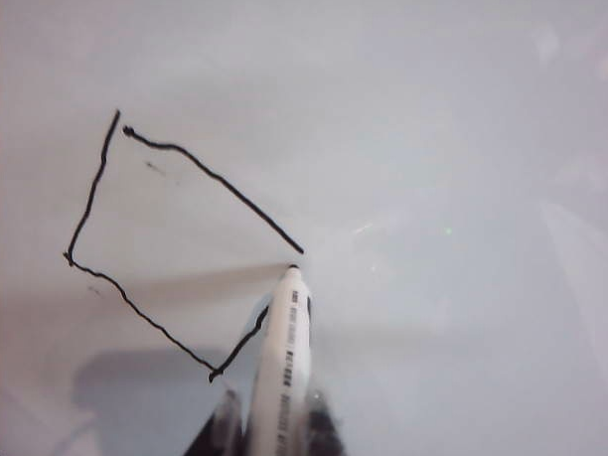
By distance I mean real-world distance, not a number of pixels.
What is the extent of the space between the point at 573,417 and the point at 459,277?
6.6 cm

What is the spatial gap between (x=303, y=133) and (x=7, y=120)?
155 millimetres

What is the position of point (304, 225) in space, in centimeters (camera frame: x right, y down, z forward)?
(0.0, -0.1, 17.9)

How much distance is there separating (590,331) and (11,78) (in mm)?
263

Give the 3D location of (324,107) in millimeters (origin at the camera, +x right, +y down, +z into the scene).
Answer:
(7, -43, 162)

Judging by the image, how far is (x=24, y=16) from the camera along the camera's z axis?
0.20 meters

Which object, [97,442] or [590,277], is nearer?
[590,277]

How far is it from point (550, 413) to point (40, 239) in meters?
0.25

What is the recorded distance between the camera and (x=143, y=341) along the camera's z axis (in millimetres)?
237

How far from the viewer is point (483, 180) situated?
0.15 m

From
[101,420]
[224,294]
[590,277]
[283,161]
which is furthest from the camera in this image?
[101,420]

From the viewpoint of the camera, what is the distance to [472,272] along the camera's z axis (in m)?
0.16

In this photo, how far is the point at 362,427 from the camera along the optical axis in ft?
0.66

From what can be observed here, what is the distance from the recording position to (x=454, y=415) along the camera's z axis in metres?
0.18

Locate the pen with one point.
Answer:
[284, 367]

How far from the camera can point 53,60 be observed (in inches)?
7.93

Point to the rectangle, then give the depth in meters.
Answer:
(91, 193), 0.218 meters

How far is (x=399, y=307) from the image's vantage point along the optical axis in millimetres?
175

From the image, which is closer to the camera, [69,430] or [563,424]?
[563,424]
